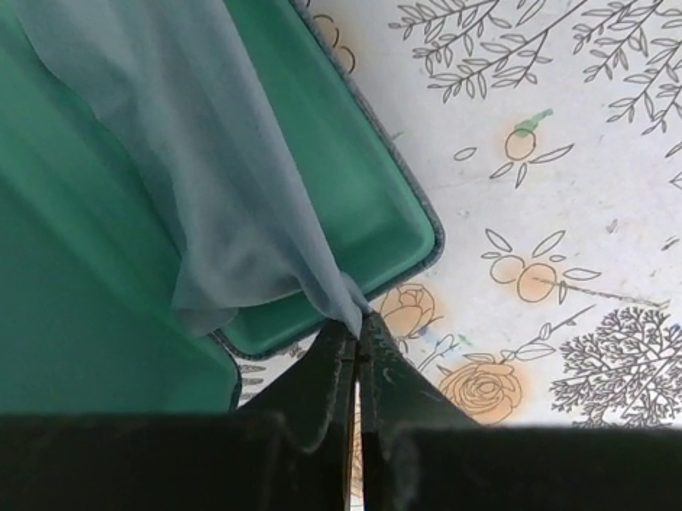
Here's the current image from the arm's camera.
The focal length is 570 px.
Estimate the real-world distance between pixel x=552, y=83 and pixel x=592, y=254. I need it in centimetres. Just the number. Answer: 5.1
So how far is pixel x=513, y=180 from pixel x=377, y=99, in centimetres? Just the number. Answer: 4.3
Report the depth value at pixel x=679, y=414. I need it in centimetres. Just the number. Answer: 18.2
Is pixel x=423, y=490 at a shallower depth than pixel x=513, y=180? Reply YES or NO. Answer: YES.
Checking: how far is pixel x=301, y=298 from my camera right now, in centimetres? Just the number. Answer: 15.8
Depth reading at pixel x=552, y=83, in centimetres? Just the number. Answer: 14.0
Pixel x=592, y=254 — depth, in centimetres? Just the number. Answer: 15.9
